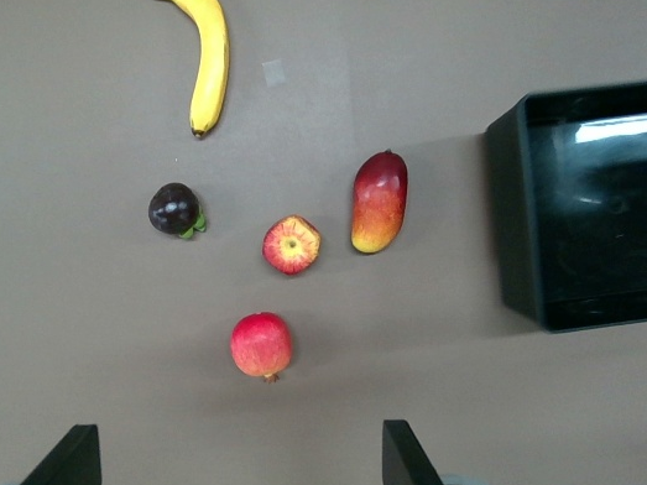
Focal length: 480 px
**Question:** Can you tell me the distance from the gripper's fingers to the small dark purple fruit? No need to be exact. Write numbers in words.
**Answer:** Forty-three centimetres

**Question:** Can you tell me the distance from the gripper's fingers to the uniformly red pomegranate at 261,344? No need to be exact. Write numbers in words.
**Answer:** Forty-one centimetres

